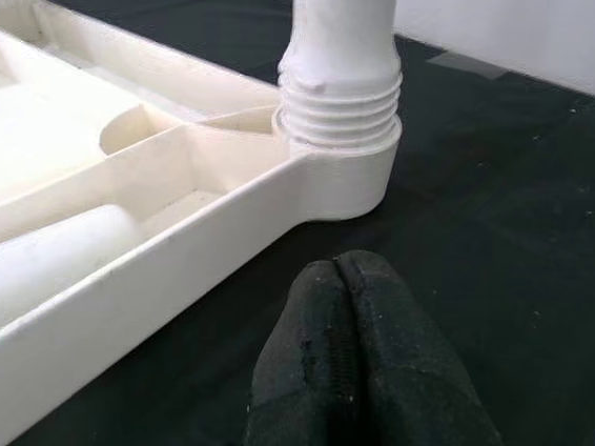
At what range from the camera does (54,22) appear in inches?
14.92

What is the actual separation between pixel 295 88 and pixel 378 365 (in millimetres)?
143

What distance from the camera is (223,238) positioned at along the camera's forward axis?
0.551 ft

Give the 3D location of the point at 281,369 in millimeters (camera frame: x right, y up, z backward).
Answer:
(-2, -22, -65)

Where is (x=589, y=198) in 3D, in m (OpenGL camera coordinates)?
(0.172, 0.015, -0.246)

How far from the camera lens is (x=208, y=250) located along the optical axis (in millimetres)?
164

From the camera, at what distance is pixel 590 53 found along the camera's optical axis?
0.330 m

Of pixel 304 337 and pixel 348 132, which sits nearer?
pixel 304 337

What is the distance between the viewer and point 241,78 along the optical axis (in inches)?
10.30

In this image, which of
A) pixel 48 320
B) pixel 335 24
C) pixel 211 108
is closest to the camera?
pixel 48 320

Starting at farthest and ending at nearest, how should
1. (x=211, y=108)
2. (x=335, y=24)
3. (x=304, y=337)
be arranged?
1. (x=211, y=108)
2. (x=335, y=24)
3. (x=304, y=337)

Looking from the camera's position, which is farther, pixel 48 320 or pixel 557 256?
pixel 557 256

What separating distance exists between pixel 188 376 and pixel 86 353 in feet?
0.119

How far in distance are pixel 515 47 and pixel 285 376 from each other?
1.305 feet

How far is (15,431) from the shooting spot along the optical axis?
0.437ft

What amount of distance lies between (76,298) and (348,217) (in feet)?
0.441

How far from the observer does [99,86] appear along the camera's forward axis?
0.833ft

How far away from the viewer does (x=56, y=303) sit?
0.120m

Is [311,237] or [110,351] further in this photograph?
[311,237]

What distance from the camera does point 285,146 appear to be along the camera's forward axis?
7.79 inches

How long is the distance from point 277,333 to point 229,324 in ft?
0.348

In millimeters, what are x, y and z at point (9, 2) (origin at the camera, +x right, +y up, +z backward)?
(-234, 180, -356)

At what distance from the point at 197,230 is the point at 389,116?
99 mm
